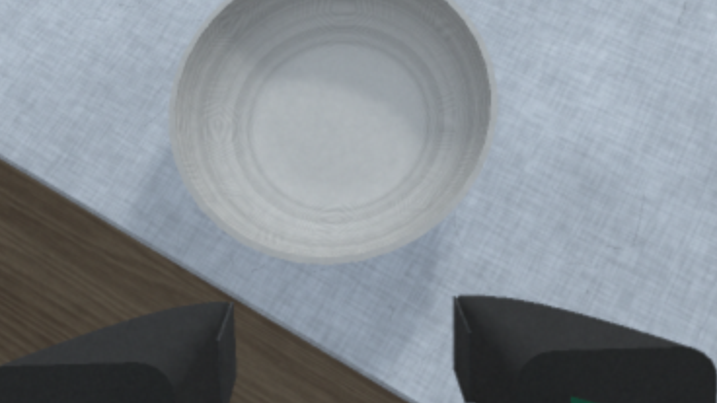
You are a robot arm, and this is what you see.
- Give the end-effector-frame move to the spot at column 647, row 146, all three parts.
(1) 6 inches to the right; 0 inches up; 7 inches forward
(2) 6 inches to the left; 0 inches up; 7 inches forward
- 1
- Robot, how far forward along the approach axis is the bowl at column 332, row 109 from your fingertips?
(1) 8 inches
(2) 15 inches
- 1
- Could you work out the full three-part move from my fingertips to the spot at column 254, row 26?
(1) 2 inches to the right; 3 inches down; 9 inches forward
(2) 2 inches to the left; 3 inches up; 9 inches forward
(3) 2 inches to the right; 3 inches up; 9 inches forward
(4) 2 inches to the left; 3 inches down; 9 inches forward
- 2
